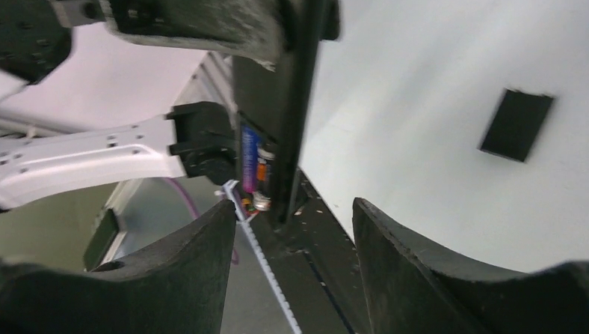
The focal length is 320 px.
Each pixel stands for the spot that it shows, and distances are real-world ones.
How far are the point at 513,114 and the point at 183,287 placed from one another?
31.9 centimetres

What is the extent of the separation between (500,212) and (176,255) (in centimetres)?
29.4

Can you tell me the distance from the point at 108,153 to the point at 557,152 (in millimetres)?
427

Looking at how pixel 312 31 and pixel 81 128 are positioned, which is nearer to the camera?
pixel 312 31

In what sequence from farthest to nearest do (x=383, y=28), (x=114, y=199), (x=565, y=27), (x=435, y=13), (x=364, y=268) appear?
(x=114, y=199) → (x=383, y=28) → (x=435, y=13) → (x=565, y=27) → (x=364, y=268)

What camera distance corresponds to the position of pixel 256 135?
130 millimetres

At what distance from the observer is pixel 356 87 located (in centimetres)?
40.9

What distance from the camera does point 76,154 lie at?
0.34 meters

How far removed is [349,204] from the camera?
38.1cm

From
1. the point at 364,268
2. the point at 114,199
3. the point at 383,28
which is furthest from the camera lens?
the point at 114,199

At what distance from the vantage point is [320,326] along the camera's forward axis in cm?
36.8

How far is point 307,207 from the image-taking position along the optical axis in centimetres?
41.6

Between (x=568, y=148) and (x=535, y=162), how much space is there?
2.4 centimetres

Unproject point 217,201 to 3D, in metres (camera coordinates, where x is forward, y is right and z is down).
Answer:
(0.538, -0.128, 0.057)

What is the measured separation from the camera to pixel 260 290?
0.44 metres

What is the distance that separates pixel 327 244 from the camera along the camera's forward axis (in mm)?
388

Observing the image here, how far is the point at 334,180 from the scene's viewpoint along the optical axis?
0.40m

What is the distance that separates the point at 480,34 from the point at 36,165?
47.5 centimetres

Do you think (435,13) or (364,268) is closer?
(364,268)

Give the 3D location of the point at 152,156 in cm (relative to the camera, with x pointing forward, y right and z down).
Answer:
(35.0, -15.6, -1.1)

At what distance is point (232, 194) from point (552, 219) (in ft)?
1.33

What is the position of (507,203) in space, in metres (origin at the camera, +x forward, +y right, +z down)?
(0.281, 0.188, 0.032)

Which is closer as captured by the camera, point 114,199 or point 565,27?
point 565,27
